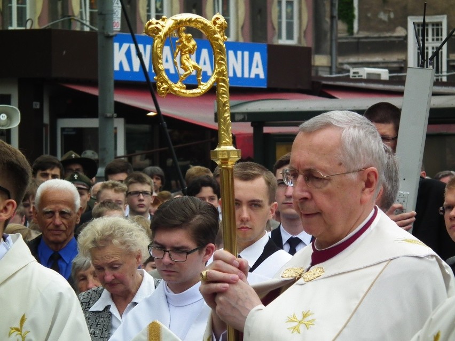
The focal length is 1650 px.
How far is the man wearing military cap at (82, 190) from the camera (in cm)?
1533.4
